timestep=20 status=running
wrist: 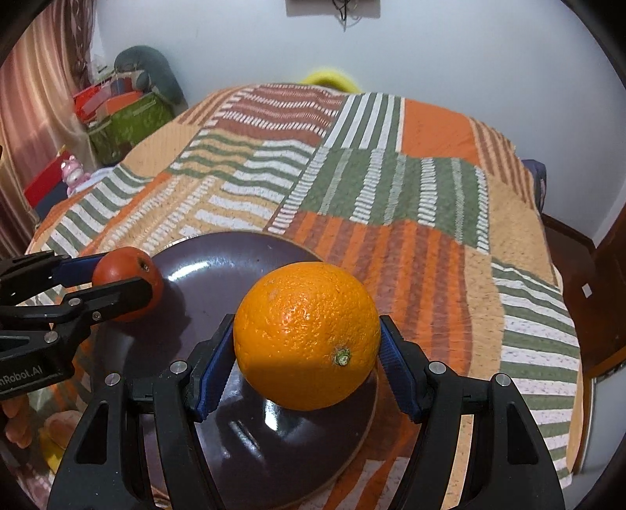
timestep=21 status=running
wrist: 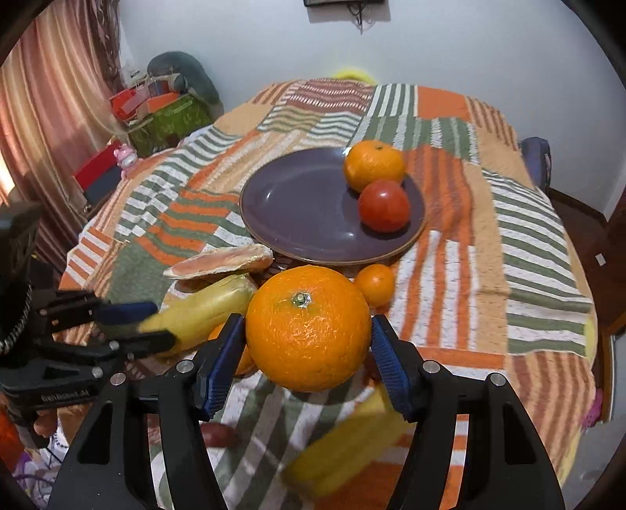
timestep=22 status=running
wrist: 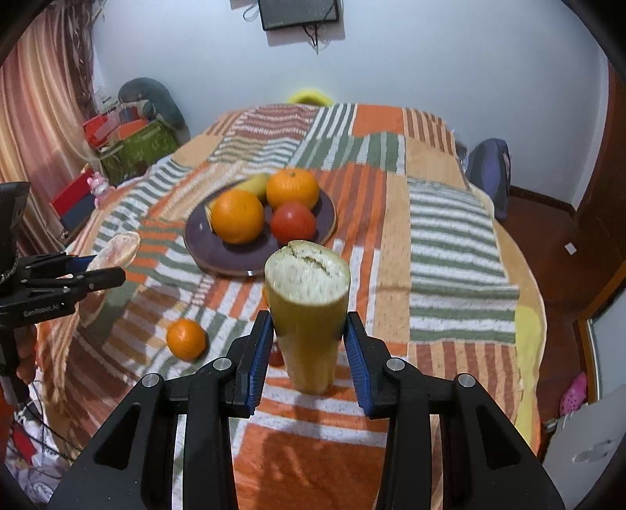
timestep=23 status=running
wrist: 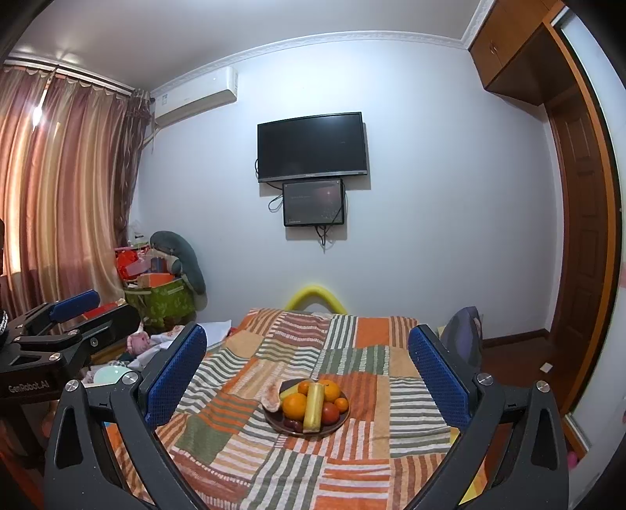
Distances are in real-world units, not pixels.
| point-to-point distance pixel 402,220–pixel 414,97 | 92.4 centimeters. |
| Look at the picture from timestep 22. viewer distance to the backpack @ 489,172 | 93.1 centimeters. |
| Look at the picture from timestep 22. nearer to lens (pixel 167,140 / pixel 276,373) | Pixel 276,373. |
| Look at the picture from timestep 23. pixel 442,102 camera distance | 126.5 centimeters. |
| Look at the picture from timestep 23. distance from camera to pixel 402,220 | 146.6 centimeters. |
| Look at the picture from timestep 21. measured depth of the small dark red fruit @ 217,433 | 11.5 centimeters. |
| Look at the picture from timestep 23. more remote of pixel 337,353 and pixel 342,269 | Pixel 342,269. |
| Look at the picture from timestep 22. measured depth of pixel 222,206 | 24.9 centimeters. |
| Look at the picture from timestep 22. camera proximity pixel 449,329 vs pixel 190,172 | Pixel 449,329. |
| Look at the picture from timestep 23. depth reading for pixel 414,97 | 130.6 centimeters. |
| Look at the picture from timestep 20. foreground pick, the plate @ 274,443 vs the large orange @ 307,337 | The large orange. |
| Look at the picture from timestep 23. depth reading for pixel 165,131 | 175.5 centimeters. |
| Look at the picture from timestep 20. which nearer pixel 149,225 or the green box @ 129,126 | Pixel 149,225. |
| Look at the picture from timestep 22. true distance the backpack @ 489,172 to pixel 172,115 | 192.7 centimeters. |
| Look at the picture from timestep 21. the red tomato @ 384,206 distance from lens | 19.3 centimeters. |
